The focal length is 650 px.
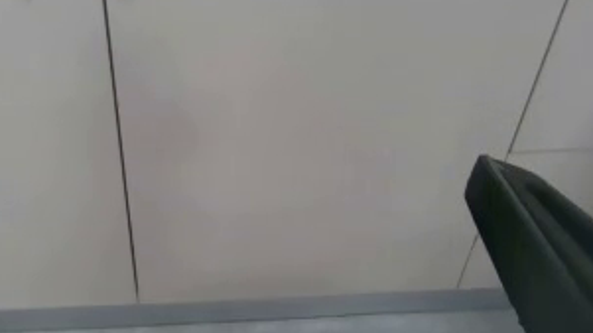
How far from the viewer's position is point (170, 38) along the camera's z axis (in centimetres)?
56.1

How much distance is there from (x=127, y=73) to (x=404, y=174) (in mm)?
317

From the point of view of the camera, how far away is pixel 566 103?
70.1 cm

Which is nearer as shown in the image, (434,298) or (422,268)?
(422,268)

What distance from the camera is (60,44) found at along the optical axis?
1.772 feet

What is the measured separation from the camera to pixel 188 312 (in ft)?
2.870

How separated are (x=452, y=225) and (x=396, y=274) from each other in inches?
3.71

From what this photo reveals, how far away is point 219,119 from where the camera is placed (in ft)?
2.052

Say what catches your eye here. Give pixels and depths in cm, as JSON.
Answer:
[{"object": "cabinet doors", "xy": [109, 46], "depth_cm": 55.5}]

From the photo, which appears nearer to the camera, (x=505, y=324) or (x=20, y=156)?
(x=20, y=156)

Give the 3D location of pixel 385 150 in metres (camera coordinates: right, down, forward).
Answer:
(0.087, -0.015, 0.692)

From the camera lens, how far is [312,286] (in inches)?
31.93

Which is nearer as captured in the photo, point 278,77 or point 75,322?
point 278,77

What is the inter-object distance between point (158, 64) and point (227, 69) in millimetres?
63

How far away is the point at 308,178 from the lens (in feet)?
2.279

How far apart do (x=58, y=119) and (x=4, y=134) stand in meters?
0.054

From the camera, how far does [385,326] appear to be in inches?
36.43

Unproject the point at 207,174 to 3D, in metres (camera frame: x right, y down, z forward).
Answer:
(-0.093, 0.008, 0.665)
